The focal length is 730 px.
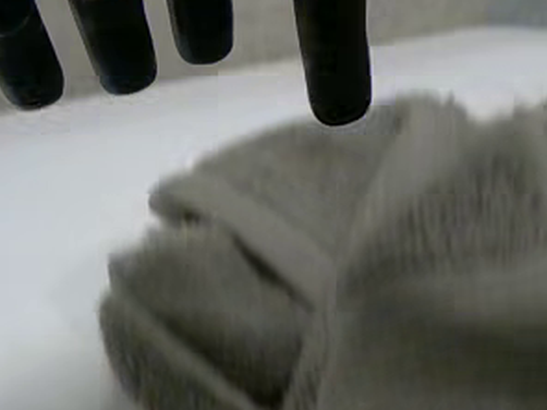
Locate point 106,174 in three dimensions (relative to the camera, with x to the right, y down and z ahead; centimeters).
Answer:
(-12.2, -2.1, 55.3)

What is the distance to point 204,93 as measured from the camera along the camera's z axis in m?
0.759

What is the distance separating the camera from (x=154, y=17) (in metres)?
0.780

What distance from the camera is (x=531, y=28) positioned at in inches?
42.05

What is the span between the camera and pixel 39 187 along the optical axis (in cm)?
53.2

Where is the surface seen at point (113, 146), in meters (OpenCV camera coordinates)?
(-0.129, -0.046, 0.614)

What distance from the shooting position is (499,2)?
1024 millimetres

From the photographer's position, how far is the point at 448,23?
3.225ft

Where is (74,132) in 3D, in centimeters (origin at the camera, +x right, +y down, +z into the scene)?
(-16.9, -6.1, 65.2)

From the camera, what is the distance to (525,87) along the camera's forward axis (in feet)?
2.415

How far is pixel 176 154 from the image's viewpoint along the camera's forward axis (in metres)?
0.600

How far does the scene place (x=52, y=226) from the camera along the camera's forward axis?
1.505 ft
